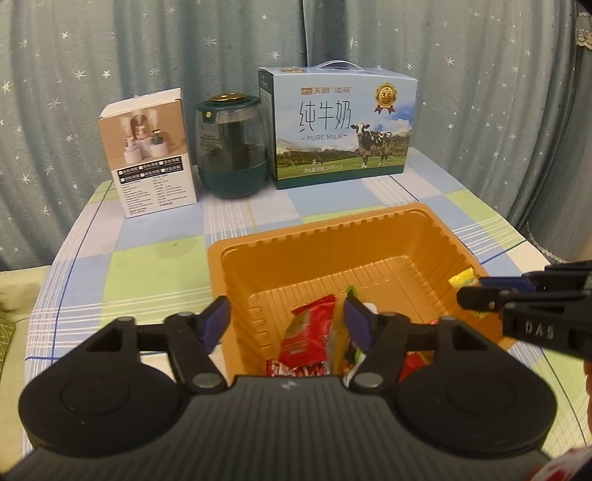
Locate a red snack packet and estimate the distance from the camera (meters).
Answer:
(309, 333), 0.219 meters

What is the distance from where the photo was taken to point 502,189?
3.044ft

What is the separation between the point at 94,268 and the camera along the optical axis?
334 millimetres

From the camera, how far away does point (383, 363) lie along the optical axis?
0.067m

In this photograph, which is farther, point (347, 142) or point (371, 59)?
point (371, 59)

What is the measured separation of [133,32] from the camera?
0.405m

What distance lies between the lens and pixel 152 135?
0.364 meters

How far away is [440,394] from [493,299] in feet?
0.484

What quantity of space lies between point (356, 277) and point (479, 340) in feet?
0.852

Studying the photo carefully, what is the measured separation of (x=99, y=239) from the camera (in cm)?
38.2

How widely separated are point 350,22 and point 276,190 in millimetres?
426

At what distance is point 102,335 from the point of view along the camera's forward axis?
0.075 metres

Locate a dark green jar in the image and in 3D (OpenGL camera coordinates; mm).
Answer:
(233, 148), at (-82, 131, -401)

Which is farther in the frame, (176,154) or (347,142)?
(347,142)

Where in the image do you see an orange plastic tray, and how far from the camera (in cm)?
(370, 237), 32.1 cm

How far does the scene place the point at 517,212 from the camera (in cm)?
106.9

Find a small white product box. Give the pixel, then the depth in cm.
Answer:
(148, 159), 38.4 cm

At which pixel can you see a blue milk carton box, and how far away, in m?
(340, 126), 0.444 m

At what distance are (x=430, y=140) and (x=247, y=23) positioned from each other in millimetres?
637

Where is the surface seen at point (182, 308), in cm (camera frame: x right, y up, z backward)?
(-12.2, -8.5, -29.7)

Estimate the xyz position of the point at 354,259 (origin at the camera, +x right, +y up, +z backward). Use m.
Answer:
(0.082, -0.030, -0.330)

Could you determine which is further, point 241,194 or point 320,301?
point 241,194
